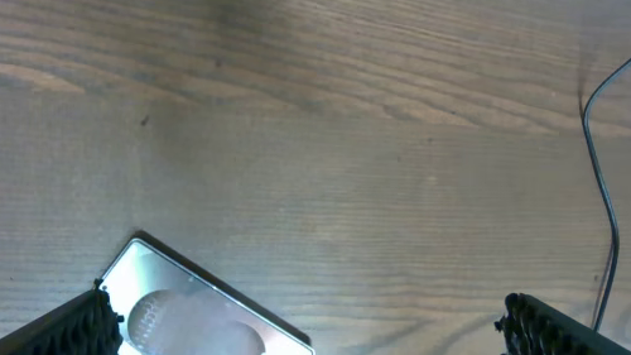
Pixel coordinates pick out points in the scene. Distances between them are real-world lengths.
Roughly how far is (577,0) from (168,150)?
0.485m

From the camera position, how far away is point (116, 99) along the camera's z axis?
0.991 ft

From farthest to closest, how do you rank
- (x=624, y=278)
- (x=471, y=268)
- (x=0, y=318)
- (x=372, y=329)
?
1. (x=624, y=278)
2. (x=471, y=268)
3. (x=372, y=329)
4. (x=0, y=318)

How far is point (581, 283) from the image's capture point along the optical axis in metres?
0.427

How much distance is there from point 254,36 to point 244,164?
0.108 meters

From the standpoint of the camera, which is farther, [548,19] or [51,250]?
[548,19]

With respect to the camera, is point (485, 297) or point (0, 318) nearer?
point (0, 318)

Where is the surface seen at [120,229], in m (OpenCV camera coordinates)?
(-0.139, 0.037, 0.295)

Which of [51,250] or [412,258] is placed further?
[412,258]

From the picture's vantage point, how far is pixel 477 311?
1.257 ft

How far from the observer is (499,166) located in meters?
0.408

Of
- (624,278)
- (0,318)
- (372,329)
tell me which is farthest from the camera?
(624,278)

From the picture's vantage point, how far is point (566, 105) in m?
0.446

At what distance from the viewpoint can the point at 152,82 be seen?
311 millimetres

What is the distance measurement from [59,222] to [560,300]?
0.458 metres

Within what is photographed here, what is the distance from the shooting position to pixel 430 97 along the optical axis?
39.0 centimetres

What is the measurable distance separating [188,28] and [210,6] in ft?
0.086

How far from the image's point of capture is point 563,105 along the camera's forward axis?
445 millimetres

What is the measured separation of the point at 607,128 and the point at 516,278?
0.715 ft

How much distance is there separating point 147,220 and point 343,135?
172 mm

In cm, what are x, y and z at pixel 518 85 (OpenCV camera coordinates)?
(21.4, -9.7, 42.7)

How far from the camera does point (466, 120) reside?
0.401 meters

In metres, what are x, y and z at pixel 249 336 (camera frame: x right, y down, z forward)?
(-0.049, 0.119, 0.308)
